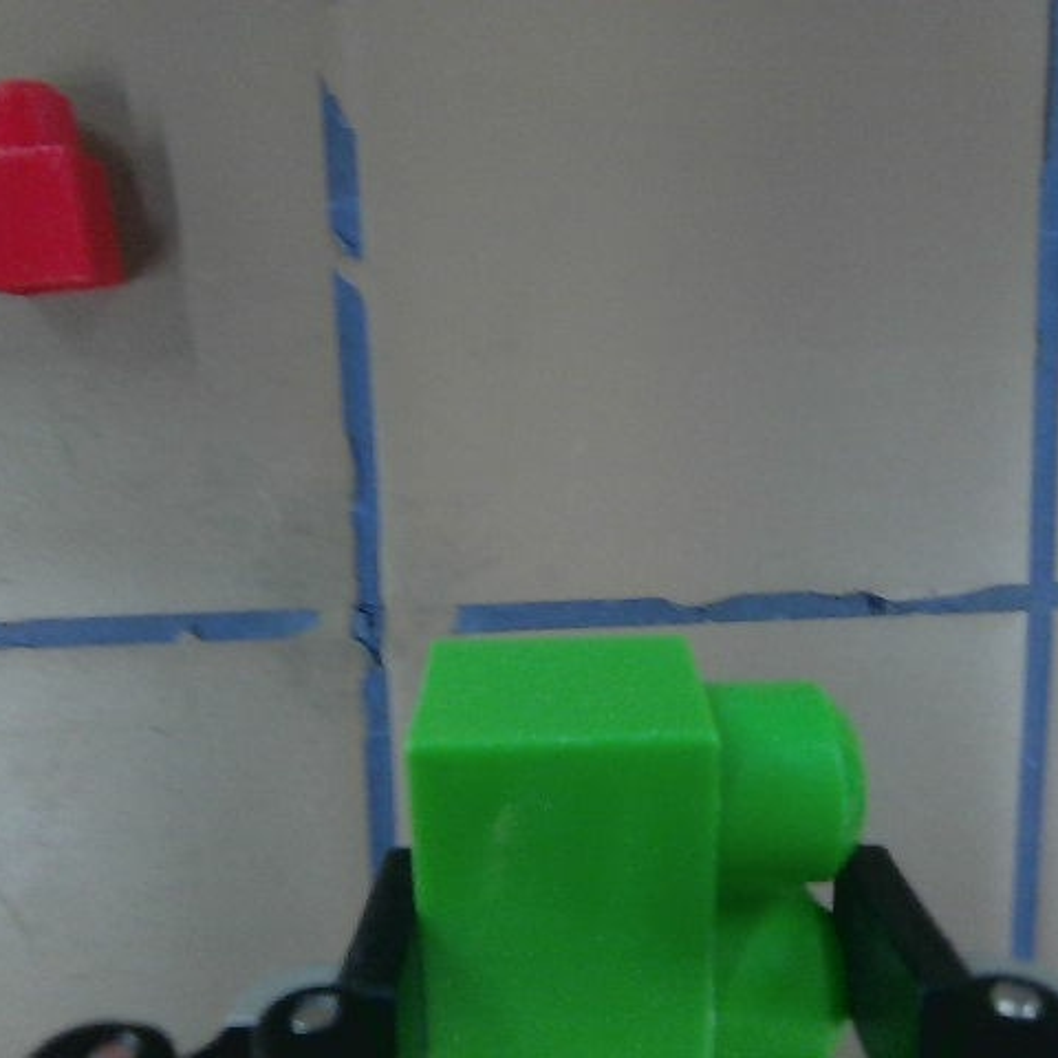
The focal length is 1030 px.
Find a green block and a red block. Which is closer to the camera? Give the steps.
Green block: at (624, 821), depth ≈ 12.9 cm
Red block: at (36, 192), depth ≈ 28.8 cm
Comparison: 12.9 < 28.8
Closer: green block
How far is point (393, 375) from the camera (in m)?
0.337
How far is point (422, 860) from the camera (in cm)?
13.1
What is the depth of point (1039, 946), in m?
0.394
